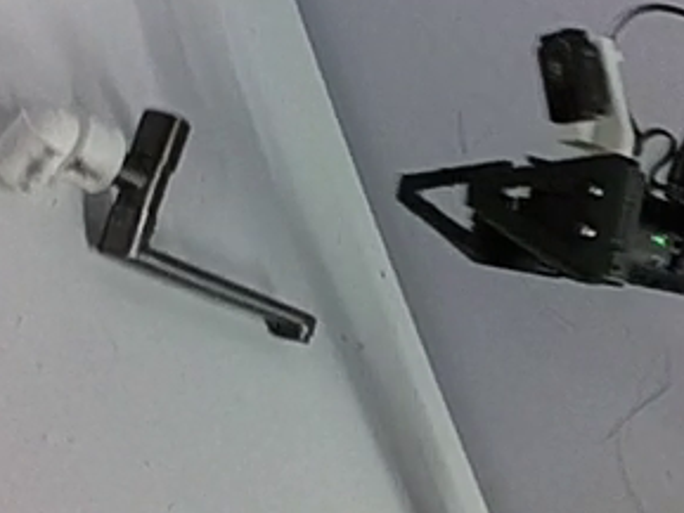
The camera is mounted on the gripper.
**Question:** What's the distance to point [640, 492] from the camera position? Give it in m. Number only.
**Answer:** 0.767

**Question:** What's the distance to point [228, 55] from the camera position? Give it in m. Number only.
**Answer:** 0.659

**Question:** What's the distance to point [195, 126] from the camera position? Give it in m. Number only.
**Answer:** 0.581

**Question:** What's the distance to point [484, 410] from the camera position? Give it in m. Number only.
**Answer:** 0.820

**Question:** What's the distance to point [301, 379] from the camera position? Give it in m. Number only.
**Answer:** 0.591

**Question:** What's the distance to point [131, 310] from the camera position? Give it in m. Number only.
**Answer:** 0.455

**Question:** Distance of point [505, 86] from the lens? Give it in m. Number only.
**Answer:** 0.784

